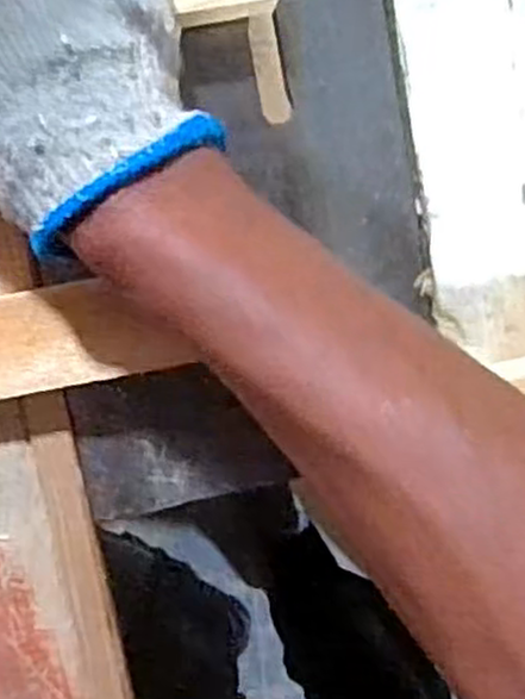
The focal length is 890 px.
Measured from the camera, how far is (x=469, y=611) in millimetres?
237

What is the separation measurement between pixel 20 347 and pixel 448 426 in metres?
0.159

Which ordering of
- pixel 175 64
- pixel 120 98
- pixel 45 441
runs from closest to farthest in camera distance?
pixel 120 98, pixel 175 64, pixel 45 441

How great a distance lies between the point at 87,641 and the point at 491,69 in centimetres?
27.5

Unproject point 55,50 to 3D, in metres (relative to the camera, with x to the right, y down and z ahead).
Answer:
(-0.062, -0.088, 0.263)

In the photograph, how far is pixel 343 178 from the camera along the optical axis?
0.356m

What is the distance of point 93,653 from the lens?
34.8cm

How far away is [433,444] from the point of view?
0.243 metres

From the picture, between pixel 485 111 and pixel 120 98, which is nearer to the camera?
pixel 120 98

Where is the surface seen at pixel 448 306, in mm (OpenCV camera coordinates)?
(74, -17, 363)

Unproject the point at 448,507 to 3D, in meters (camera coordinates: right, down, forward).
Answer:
(0.049, 0.042, 0.237)

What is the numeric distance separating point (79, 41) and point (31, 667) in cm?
23.7

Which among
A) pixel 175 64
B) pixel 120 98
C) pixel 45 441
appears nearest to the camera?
pixel 120 98

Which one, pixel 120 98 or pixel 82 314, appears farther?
pixel 82 314

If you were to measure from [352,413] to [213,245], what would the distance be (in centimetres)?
6.4

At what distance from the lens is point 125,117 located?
0.273m

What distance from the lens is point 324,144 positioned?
35.4cm

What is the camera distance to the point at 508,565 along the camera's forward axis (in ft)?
0.758

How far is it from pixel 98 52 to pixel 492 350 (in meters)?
0.194

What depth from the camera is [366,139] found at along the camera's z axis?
35.6cm

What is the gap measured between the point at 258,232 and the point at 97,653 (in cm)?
18.8

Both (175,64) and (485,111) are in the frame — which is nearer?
(175,64)

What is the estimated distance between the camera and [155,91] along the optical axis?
0.932ft
